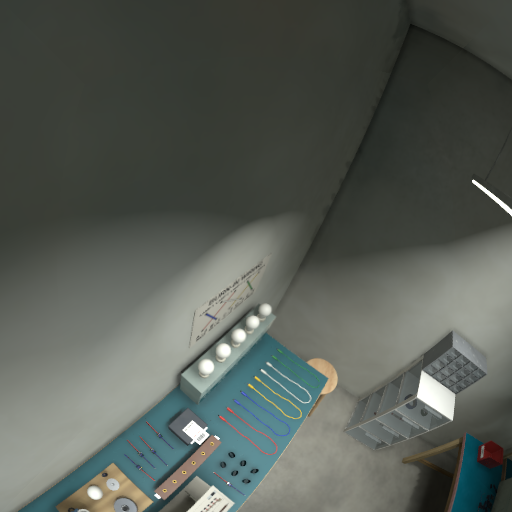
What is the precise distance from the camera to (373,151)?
3.919ft

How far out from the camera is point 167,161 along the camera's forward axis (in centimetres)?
31.8

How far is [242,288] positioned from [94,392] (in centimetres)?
62.9

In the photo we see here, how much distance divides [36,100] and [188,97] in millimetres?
190

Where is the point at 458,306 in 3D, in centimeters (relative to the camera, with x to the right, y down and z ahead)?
(125.5, 31.3, 120.1)

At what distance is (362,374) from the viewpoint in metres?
1.865

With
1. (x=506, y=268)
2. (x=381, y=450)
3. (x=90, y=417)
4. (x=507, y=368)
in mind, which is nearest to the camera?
(x=90, y=417)

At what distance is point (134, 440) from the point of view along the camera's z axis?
2.470 feet

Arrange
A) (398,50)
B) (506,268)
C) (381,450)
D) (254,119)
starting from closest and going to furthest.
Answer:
(254,119) → (398,50) → (506,268) → (381,450)

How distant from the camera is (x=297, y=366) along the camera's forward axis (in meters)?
1.251

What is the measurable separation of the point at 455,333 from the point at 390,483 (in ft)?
4.887

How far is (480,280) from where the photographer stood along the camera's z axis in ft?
3.493

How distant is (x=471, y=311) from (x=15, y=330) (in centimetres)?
192.2

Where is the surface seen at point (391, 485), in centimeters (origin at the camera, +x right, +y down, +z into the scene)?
(118.3, 200.4, 133.4)

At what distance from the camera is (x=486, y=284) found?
3.429 ft

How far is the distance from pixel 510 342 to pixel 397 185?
134.5cm

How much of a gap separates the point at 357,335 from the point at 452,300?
763 millimetres

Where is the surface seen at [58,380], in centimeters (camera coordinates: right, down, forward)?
(-37.4, 23.6, 33.7)

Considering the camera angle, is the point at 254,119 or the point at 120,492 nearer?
the point at 254,119

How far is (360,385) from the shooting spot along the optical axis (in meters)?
1.927

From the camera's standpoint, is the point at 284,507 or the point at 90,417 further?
the point at 284,507

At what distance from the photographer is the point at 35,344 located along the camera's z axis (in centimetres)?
26.2

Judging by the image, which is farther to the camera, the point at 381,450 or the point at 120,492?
the point at 381,450
